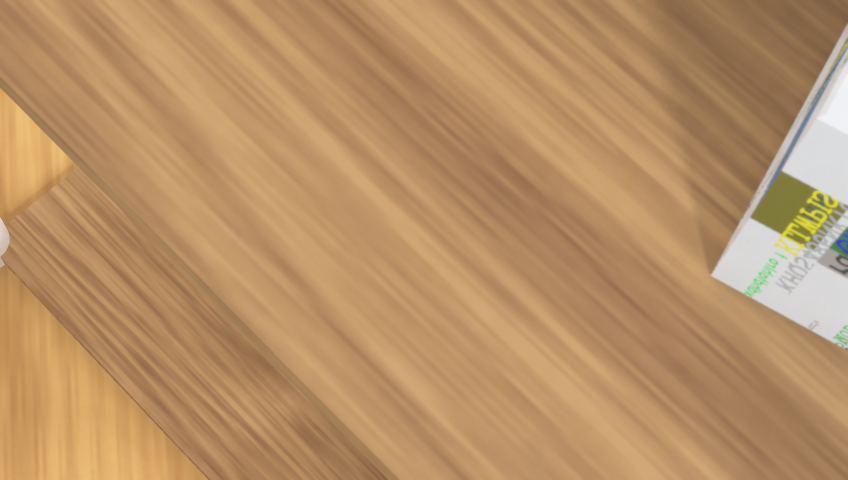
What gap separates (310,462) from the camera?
508 millimetres

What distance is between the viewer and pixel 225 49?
26.5 cm

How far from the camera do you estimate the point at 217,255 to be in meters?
0.247

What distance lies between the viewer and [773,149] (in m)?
0.262

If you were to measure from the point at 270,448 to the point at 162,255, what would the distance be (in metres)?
0.091

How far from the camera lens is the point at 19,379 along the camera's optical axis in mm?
524

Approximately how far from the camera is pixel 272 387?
0.519 m

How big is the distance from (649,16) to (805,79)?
0.034 metres

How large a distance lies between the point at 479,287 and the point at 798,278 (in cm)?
5.7

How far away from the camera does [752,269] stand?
9.44 inches

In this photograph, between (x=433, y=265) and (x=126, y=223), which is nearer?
(x=433, y=265)

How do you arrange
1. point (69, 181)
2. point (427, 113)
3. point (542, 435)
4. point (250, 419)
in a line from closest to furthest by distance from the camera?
point (542, 435), point (427, 113), point (250, 419), point (69, 181)

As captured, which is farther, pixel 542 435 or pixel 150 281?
pixel 150 281

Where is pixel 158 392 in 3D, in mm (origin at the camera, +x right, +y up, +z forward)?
(-102, -59, 515)

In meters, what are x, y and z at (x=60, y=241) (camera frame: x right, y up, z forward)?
(-0.146, -0.001, 0.538)

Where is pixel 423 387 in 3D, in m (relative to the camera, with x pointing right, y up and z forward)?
(0.000, -0.026, 0.239)

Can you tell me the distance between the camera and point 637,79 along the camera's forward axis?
26.7 centimetres

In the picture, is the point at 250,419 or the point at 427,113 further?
the point at 250,419

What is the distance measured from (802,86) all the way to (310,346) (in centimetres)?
11.1

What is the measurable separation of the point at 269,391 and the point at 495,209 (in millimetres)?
281

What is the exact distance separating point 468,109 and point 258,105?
0.134 feet

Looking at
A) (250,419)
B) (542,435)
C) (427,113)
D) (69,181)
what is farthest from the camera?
(69,181)

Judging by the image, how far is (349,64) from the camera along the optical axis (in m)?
0.265
